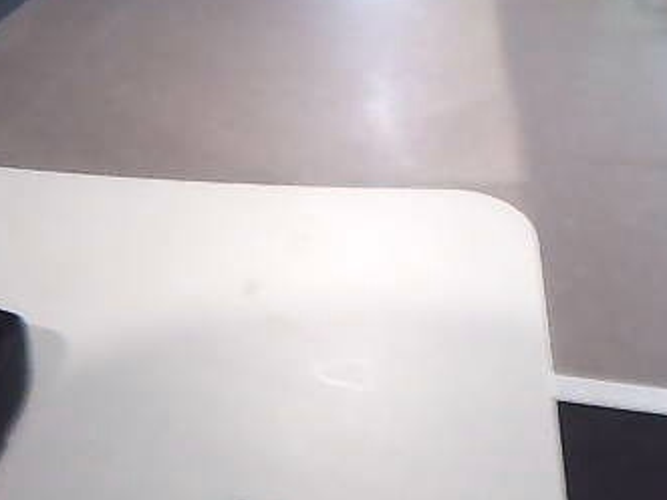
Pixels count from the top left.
Q: Depth of point (x=283, y=19) from the viewer?
A: 293 cm B: 161 cm
A: A
Q: Depth of point (x=387, y=410) from the viewer?
A: 22 cm B: 43 cm C: 31 cm
A: B
Q: Depth of point (x=281, y=166) from the viewer?
A: 361 cm B: 210 cm C: 122 cm
A: B
Q: Depth of point (x=85, y=1) from the viewer?
A: 567 cm B: 86 cm C: 161 cm D: 302 cm
A: D
Q: Depth of point (x=11, y=164) from the viewer?
A: 345 cm B: 207 cm
A: B
Q: Depth of point (x=23, y=208) from the viewer?
A: 56 cm B: 12 cm C: 34 cm D: 21 cm
A: A
